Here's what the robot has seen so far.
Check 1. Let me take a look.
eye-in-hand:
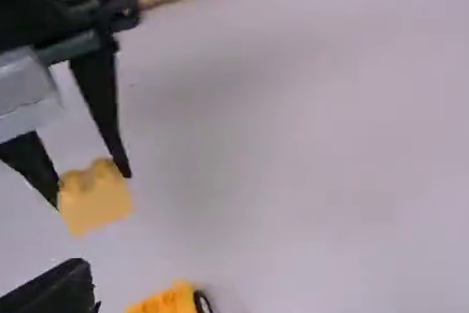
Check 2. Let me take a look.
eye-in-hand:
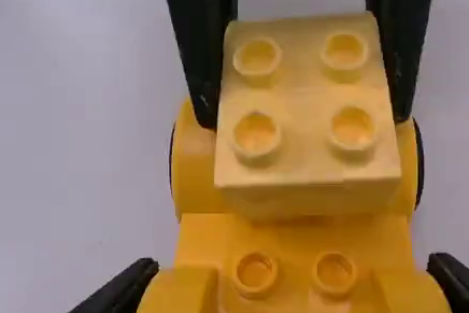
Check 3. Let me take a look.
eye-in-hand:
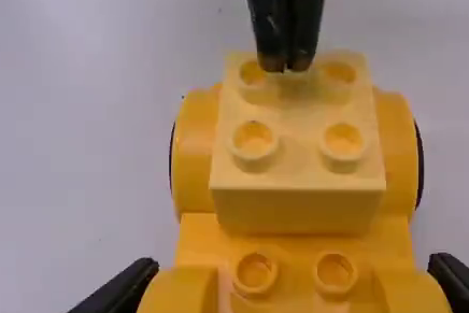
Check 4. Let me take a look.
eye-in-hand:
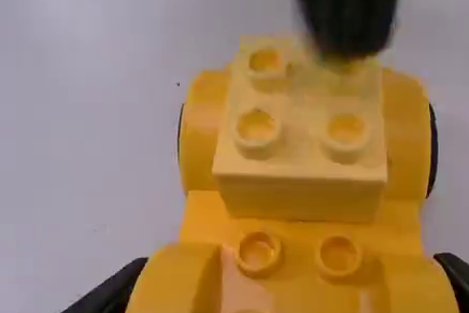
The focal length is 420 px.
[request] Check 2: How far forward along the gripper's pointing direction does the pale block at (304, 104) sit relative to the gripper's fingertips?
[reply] 7 millimeters
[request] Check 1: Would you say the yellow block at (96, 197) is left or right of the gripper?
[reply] left
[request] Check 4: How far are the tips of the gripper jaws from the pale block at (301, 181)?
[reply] 29 millimeters
